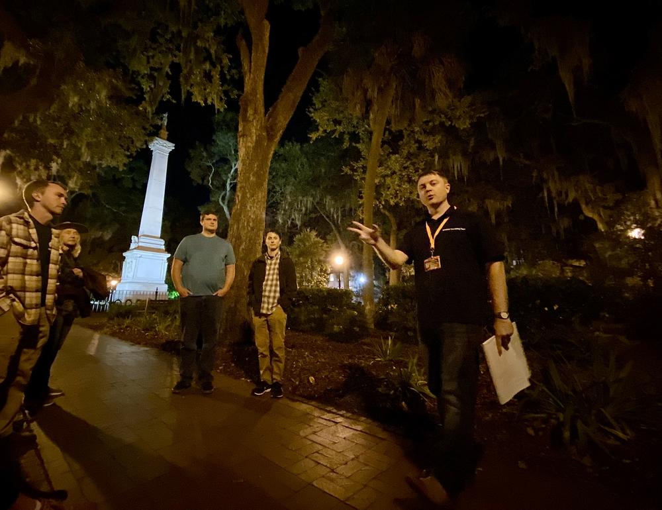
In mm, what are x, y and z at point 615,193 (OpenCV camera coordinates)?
(12691, -2763, 14727)

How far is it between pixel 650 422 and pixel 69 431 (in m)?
4.86

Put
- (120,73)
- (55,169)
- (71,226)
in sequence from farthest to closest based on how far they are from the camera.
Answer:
1. (55,169)
2. (120,73)
3. (71,226)

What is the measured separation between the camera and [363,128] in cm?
1313

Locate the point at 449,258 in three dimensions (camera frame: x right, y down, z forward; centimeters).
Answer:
(80, 2, 223)

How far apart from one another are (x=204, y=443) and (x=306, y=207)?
22.3 m

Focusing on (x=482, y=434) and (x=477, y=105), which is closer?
(x=482, y=434)

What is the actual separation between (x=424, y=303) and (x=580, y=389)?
1990mm

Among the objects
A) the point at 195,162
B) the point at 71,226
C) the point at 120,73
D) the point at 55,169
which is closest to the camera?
the point at 71,226

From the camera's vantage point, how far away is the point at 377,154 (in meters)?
9.61

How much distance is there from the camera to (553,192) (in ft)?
49.9

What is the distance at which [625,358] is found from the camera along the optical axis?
16.2ft

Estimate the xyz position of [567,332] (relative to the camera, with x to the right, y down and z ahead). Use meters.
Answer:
(3.93, 1.30, 5.50)

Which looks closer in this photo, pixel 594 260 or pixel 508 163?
pixel 594 260

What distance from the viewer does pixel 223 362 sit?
4930 mm

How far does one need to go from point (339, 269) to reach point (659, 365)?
19706 mm

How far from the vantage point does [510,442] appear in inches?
108

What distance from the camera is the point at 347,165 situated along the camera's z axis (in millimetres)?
18547

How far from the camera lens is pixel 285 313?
155 inches

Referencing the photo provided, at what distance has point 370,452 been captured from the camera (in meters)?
2.54

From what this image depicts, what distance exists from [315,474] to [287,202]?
72.5ft

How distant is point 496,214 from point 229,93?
15.7 metres

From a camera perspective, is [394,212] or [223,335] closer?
[223,335]
